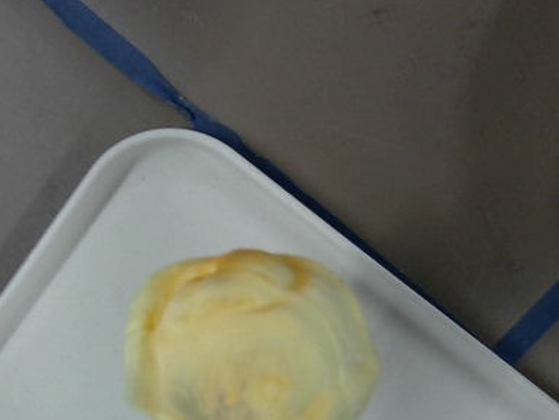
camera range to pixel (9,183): 239 mm.
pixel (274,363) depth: 148 mm.
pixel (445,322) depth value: 241 mm.
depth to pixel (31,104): 235 mm.
